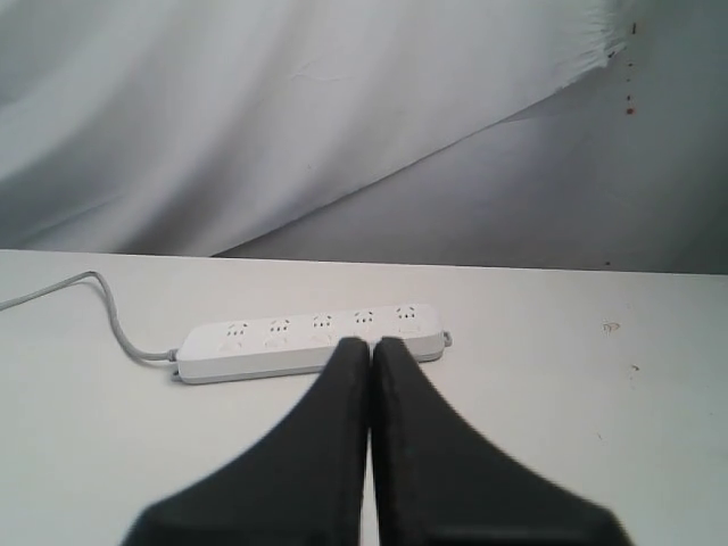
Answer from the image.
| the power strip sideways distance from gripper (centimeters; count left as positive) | +5.2 |
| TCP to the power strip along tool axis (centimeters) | 36.2 |
